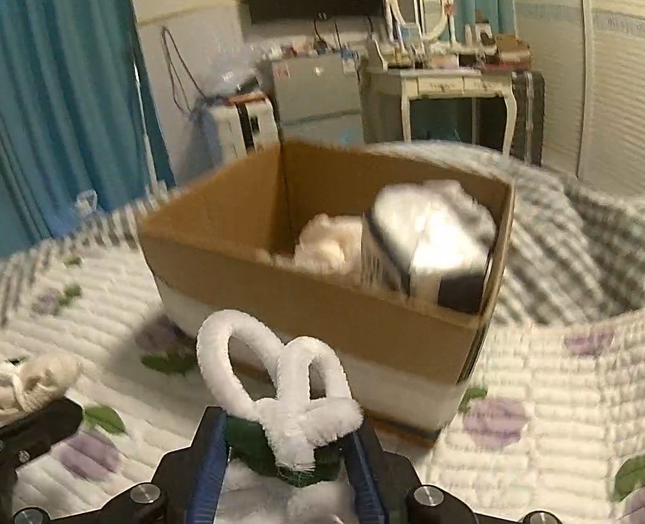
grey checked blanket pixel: x=576, y=245
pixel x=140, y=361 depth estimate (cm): 27.9
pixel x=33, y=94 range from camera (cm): 150.1
